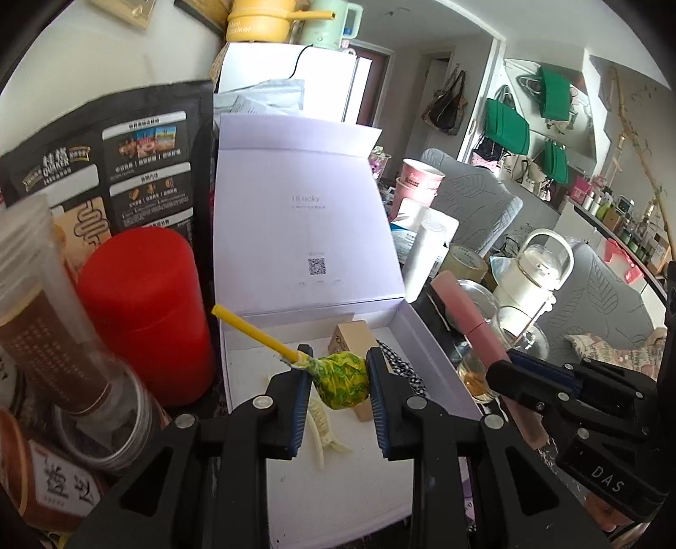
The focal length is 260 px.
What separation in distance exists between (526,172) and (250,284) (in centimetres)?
253.9

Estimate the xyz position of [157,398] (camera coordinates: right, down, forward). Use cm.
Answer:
(-15.8, 9.9, 17.2)

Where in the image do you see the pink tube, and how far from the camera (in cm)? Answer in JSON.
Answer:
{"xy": [469, 321], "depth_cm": 13.6}

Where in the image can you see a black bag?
[106,178]

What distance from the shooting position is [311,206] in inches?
11.99

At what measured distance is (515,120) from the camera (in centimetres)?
123.8

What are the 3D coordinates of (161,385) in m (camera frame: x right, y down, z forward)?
(-0.143, 0.082, 0.165)

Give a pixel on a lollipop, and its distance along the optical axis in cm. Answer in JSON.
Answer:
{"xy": [340, 379], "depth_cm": 10.0}

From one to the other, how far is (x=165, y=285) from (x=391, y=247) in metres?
0.266

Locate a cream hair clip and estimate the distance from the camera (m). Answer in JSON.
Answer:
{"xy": [317, 427], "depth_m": 0.209}

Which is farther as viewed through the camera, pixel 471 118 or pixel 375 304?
pixel 471 118

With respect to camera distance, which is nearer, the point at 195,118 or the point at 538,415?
the point at 538,415

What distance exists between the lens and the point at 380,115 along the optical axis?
2999 mm

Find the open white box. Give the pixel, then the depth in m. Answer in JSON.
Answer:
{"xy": [406, 325], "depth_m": 0.313}

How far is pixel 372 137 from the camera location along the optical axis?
336mm

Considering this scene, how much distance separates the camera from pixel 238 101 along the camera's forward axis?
0.367 m

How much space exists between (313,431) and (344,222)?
23.8 cm

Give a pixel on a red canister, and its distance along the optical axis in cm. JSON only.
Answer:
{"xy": [144, 313], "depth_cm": 12.9}

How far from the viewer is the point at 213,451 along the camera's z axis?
2.45 inches

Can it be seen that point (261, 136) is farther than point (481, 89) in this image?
No

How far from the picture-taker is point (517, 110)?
1309mm

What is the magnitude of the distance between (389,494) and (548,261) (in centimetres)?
38.2

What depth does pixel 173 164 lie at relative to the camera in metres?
0.192
